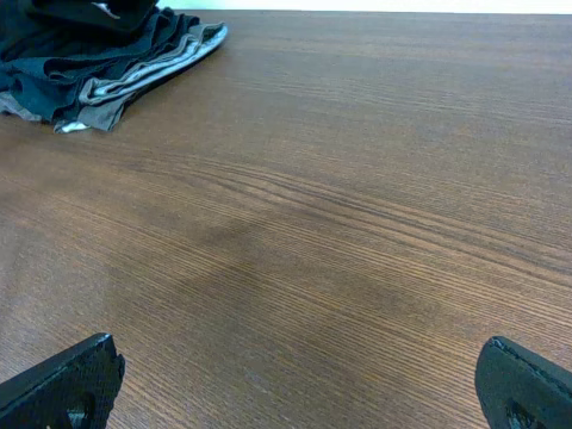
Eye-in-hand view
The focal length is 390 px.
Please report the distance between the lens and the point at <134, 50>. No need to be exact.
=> 507mm
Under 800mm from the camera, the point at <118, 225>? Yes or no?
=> yes
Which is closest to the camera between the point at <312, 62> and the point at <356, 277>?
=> the point at <356, 277>
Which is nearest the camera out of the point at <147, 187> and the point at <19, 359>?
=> the point at <19, 359>
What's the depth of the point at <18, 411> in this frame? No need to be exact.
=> 63mm
